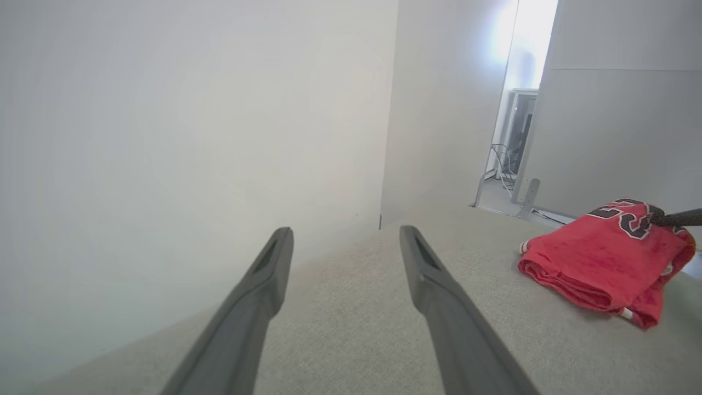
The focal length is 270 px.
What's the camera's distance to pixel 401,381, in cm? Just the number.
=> 20.6
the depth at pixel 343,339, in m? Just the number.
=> 0.245
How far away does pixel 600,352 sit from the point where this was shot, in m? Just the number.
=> 0.233
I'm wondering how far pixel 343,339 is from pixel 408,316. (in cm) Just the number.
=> 7.2
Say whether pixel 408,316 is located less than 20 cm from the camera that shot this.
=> Nope.
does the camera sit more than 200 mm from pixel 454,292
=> Nope.
